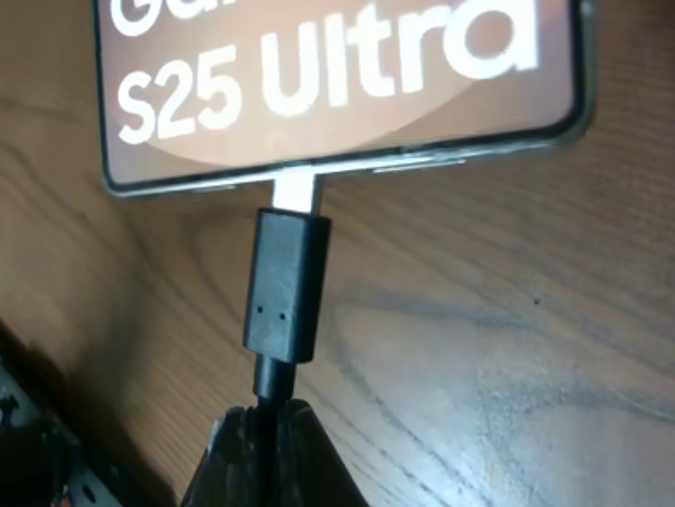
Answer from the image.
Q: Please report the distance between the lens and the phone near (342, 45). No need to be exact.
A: 8 centimeters.
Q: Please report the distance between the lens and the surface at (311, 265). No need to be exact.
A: 9 centimeters.
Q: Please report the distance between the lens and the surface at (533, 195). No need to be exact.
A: 25 centimeters.
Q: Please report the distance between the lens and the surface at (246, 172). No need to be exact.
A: 8 centimeters.
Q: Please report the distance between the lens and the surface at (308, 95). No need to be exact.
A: 8 centimeters.
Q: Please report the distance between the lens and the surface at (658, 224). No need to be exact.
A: 23 centimeters.
